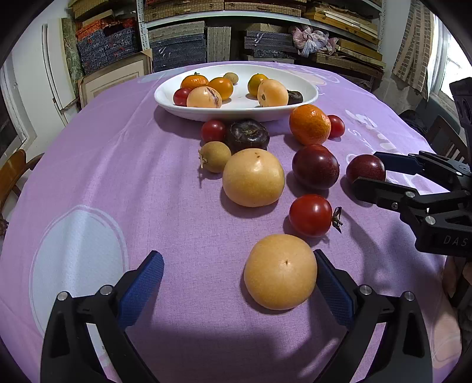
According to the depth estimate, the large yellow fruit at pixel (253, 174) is 11.7 cm from the camera.
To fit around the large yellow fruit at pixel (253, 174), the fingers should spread 4.4 cm.
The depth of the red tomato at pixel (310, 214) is 10.9 cm.
